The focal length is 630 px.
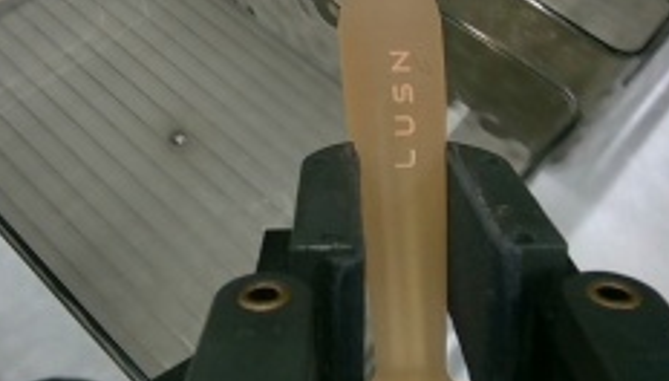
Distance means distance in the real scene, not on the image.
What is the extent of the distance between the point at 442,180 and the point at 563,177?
210 millimetres

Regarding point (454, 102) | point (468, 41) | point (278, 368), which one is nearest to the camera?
point (278, 368)

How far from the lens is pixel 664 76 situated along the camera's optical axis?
31.1 cm

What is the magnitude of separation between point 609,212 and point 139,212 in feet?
0.655

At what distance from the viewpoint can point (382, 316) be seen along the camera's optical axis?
3.48 inches

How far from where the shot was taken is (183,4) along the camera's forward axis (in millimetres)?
315

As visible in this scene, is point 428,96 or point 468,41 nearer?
point 428,96

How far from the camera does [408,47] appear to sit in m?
0.088

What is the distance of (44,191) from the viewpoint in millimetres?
257

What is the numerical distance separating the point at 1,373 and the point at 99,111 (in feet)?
0.374

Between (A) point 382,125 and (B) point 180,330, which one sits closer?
(A) point 382,125

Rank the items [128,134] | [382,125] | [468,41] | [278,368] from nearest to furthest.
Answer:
[278,368] < [382,125] < [468,41] < [128,134]

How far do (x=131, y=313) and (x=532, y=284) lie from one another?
195 millimetres

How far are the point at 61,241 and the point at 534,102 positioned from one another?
0.186m

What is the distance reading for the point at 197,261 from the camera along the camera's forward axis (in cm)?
24.6

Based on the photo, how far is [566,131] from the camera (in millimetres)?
194

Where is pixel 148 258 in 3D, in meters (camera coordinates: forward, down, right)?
(0.246, 0.026, -0.072)

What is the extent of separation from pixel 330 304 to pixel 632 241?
23.2 cm

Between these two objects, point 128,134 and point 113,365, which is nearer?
point 113,365

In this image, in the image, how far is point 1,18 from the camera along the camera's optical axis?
0.301 metres

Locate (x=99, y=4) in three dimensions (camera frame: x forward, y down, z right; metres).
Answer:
(0.310, -0.093, -0.118)

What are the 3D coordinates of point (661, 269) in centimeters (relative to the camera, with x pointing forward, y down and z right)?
(25.9, 3.3, 13.6)

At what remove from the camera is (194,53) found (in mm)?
299
